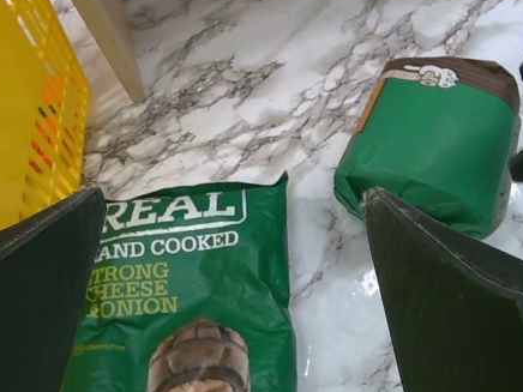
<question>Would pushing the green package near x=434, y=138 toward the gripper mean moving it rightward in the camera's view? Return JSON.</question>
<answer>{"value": "no"}</answer>
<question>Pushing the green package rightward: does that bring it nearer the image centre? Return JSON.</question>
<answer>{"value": "no"}</answer>
